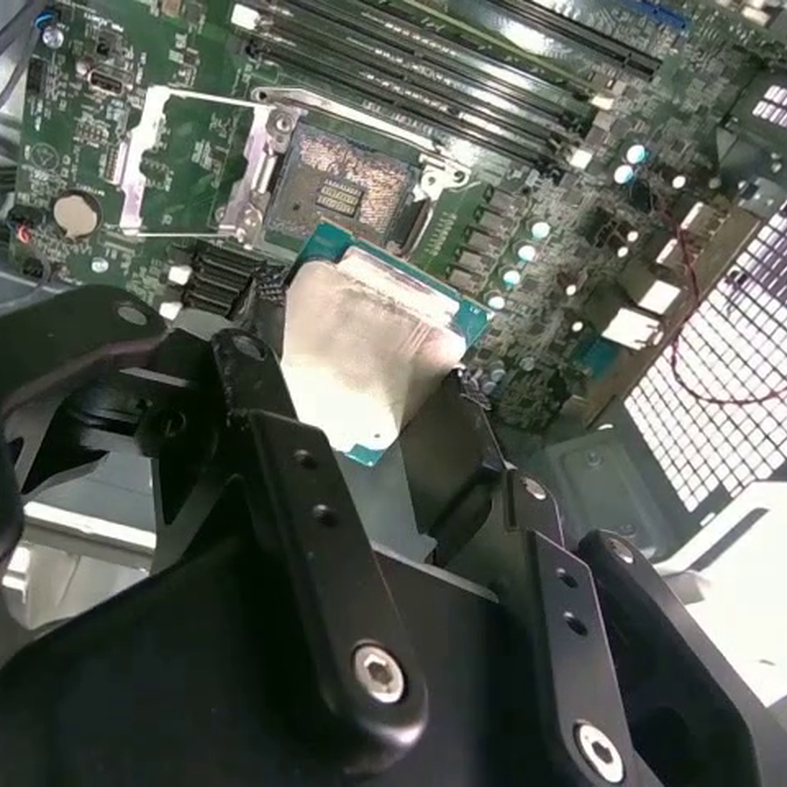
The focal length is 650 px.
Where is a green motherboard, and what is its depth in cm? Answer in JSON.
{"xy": [518, 146], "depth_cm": 28.3}
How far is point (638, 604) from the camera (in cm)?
10.2
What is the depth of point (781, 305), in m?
0.247
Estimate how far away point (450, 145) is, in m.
0.284
